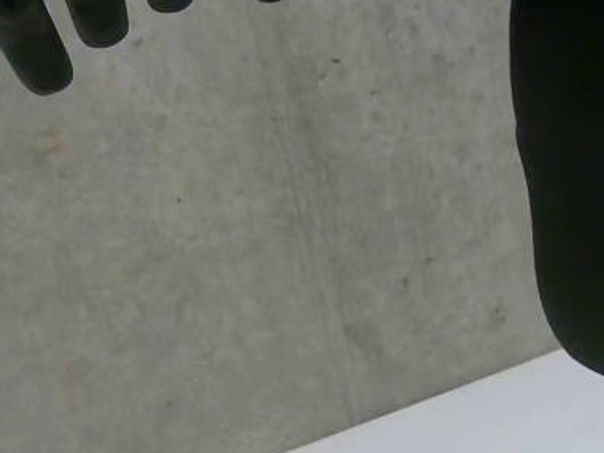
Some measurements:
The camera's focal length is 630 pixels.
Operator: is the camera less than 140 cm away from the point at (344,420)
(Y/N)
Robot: Y.
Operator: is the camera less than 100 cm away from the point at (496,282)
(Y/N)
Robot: Y.
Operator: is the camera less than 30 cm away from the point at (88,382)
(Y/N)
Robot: N.
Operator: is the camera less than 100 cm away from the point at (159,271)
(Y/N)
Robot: Y.
